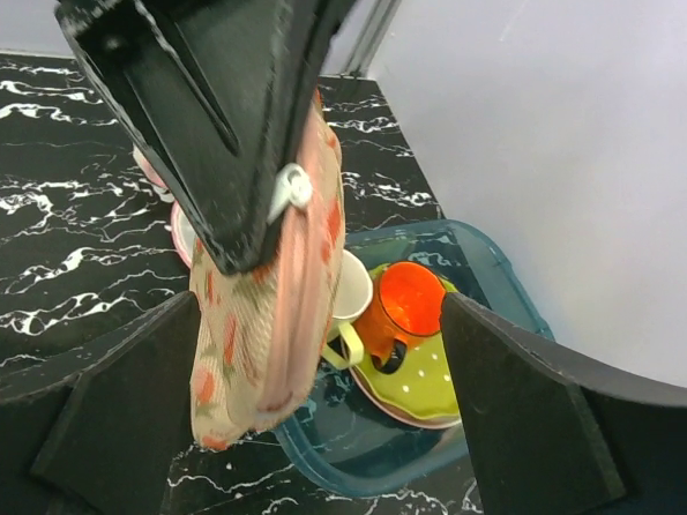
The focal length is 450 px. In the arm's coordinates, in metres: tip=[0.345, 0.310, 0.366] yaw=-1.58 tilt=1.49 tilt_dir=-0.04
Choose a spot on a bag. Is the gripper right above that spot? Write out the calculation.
Bag: at (264, 325)
Spot straight below the gripper: (316, 301)
Gap right in the picture ~ -0.018 m
Gap up in the picture ~ -0.014 m
Picture right, in the arm's axes = (cos(yaw), sin(yaw)) = (cos(-1.58), sin(-1.58)) = (-0.009, -1.000)
Picture up, in the arm's axes = (-sin(yaw), cos(yaw)) = (1.000, -0.009)
Move = gap right * picture right + gap up * picture up = -0.018 * (-0.009, -1.000) + (-0.014) * (1.000, -0.009) = (-0.014, 0.018) m
Target = tip + move = (0.345, 0.310) + (-0.014, 0.018) = (0.331, 0.328) m
Length of the move = sqrt((-0.014)**2 + 0.018**2) = 0.023 m
Lined up (within 0.02 m)? 0.023 >= 0.02, so no
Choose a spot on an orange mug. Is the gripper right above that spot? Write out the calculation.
Orange mug: at (401, 318)
Spot straight below the gripper: (316, 301)
Gap right in the picture ~ 0.191 m
Gap up in the picture ~ 0.141 m, after correcting for the viewing angle (in raw pixels, the point is below the landing spot)
Picture right, in the arm's axes = (cos(yaw), sin(yaw)) = (cos(-1.58), sin(-1.58)) = (-0.009, -1.000)
Picture up, in the arm's axes = (-sin(yaw), cos(yaw)) = (1.000, -0.009)
Move = gap right * picture right + gap up * picture up = 0.191 * (-0.009, -1.000) + 0.141 * (1.000, -0.009) = (0.139, -0.192) m
Target = tip + move = (0.345, 0.310) + (0.139, -0.192) = (0.484, 0.118) m
Length of the move = sqrt(0.139**2 + (-0.192)**2) = 0.237 m
Lined up (within 0.02 m)? 0.237 >= 0.02, so no
